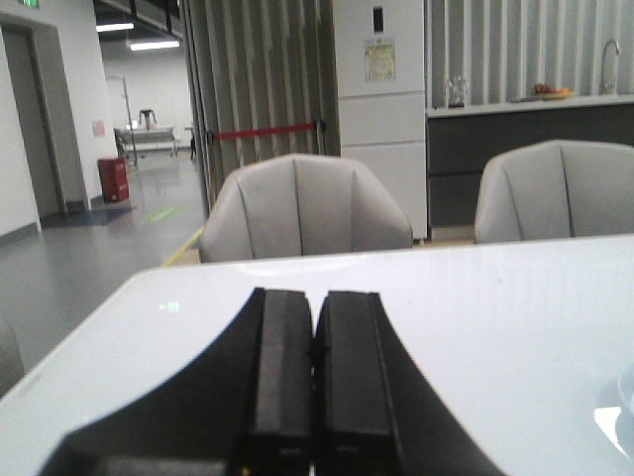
the spot at x=407, y=345 or the spot at x=503, y=420 nearer to camera

The spot at x=503, y=420.

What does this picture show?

A robot gripper's dark fingers extend over a white table with grey padded chairs behind it, in a large indoor space.

Can you tell how far the table at x=495, y=317 is from the camera? Answer in mm.

About 627 mm.

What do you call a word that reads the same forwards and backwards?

A palindrome

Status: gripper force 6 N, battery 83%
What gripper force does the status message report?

6 N

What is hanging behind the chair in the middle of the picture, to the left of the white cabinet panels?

A grey curtain

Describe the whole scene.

A white table fills the foreground, with two dark gripper fingers reaching over it and grey upholstered chairs on its far side. Behind the chairs are a grey curtain, tall white cabinet panels and a dark counter with a tap. On the left, an open passage with a grey floor leads to a brightly lit area.

